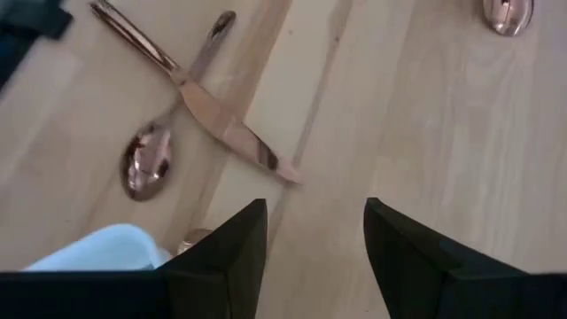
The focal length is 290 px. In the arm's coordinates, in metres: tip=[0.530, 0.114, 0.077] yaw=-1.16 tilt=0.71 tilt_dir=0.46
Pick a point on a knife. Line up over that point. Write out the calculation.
Knife: at (198, 102)
Spot straight below the gripper: (306, 232)
Offset right in the picture ≈ -0.075 m
Offset up in the picture ≈ 0.091 m
Picture right, in the arm's axes = (cos(yaw), sin(yaw)) = (cos(-1.16), sin(-1.16)) = (0.399, -0.917)
Picture up, in the arm's axes = (-sin(yaw), cos(yaw)) = (0.917, 0.399)
Move = offset right * picture right + offset up * picture up = -0.075 * (0.399, -0.917) + 0.091 * (0.917, 0.399) = (0.054, 0.105) m
Goal = tip + move = (0.530, 0.114) + (0.054, 0.105) = (0.584, 0.219) m
Distance to move = sqrt(0.054^2 + 0.105^2) = 0.118 m
Lined up already (within 0.02 m)? 0.118 >= 0.02, so no
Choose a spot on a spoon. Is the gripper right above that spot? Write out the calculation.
Spoon: at (151, 158)
Spot straight below the gripper: (306, 232)
Offset right in the picture ≈ -0.103 m
Offset up in the picture ≈ 0.047 m
Picture right, in the arm's axes = (cos(yaw), sin(yaw)) = (cos(-1.16), sin(-1.16)) = (0.399, -0.917)
Picture up, in the arm's axes = (-sin(yaw), cos(yaw)) = (0.917, 0.399)
Move = offset right * picture right + offset up * picture up = -0.103 * (0.399, -0.917) + 0.047 * (0.917, 0.399) = (0.002, 0.113) m
Goal = tip + move = (0.530, 0.114) + (0.002, 0.113) = (0.532, 0.227) m
Distance to move = sqrt(0.002^2 + 0.113^2) = 0.113 m
Lined up (within 0.02 m)? 0.113 >= 0.02, so no
